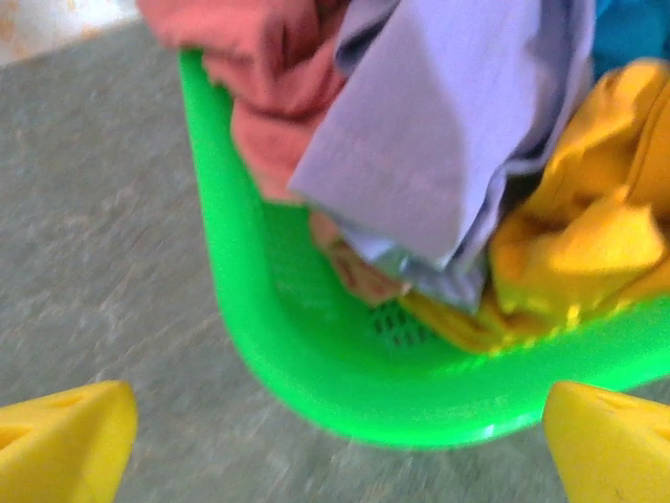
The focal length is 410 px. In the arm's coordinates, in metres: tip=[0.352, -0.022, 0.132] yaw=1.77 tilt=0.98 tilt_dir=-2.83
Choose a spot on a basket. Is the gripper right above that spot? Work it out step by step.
Basket: at (314, 356)
Spot straight below the gripper: (353, 414)
Gap right in the image: about -0.013 m
Gap up in the image: about 0.018 m
Image right, in the arm's axes = (cos(yaw), sin(yaw)) = (cos(1.77), sin(1.77)) = (-0.198, 0.980)
Image up, in the arm's axes = (-sin(yaw), cos(yaw)) = (-0.980, -0.198)
Move = gap right * image right + gap up * image up = -0.013 * (-0.198, 0.980) + 0.018 * (-0.980, -0.198) = (-0.015, -0.016) m
Target = tip + move = (0.352, -0.022) + (-0.015, -0.016) = (0.337, -0.038) m
Length of the move = sqrt((-0.015)^2 + (-0.016)^2) = 0.022 m
Lined up (within 0.02 m)? 0.022 >= 0.02, so no
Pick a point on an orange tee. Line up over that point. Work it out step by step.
Orange tee: at (586, 241)
Spot straight below the gripper: (353, 414)
Gap right in the image: about 0.072 m
Gap up in the image: about 0.047 m
Image right, in the arm's axes = (cos(yaw), sin(yaw)) = (cos(1.77), sin(1.77)) = (-0.198, 0.980)
Image up, in the arm's axes = (-sin(yaw), cos(yaw)) = (-0.980, -0.198)
Move = gap right * image right + gap up * image up = 0.072 * (-0.198, 0.980) + 0.047 * (-0.980, -0.198) = (-0.060, 0.061) m
Target = tip + move = (0.352, -0.022) + (-0.060, 0.061) = (0.292, 0.039) m
Length of the move = sqrt((-0.060)^2 + 0.061^2) = 0.086 m
Lined up before the move (within 0.02 m)? 0.086 >= 0.02, so no
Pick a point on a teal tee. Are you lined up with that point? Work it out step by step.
Teal tee: at (633, 26)
Spot straight below the gripper: (353, 414)
Gap right in the image: about 0.115 m
Gap up in the image: about 0.141 m
Image right, in the arm's axes = (cos(yaw), sin(yaw)) = (cos(1.77), sin(1.77)) = (-0.198, 0.980)
Image up, in the arm's axes = (-sin(yaw), cos(yaw)) = (-0.980, -0.198)
Move = gap right * image right + gap up * image up = 0.115 * (-0.198, 0.980) + 0.141 * (-0.980, -0.198) = (-0.161, 0.085) m
Target = tip + move = (0.352, -0.022) + (-0.161, 0.085) = (0.191, 0.063) m
Length of the move = sqrt((-0.161)^2 + 0.085^2) = 0.182 m
Lined up (within 0.02 m)? 0.182 >= 0.02, so no
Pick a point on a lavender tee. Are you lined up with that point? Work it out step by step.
Lavender tee: at (440, 126)
Spot straight below the gripper: (353, 414)
Gap right in the image: about 0.030 m
Gap up in the image: about 0.071 m
Image right, in the arm's axes = (cos(yaw), sin(yaw)) = (cos(1.77), sin(1.77)) = (-0.198, 0.980)
Image up, in the arm's axes = (-sin(yaw), cos(yaw)) = (-0.980, -0.198)
Move = gap right * image right + gap up * image up = 0.030 * (-0.198, 0.980) + 0.071 * (-0.980, -0.198) = (-0.076, 0.015) m
Target = tip + move = (0.352, -0.022) + (-0.076, 0.015) = (0.276, -0.007) m
Length of the move = sqrt((-0.076)^2 + 0.015^2) = 0.077 m
Lined up (within 0.02 m)? 0.077 >= 0.02, so no
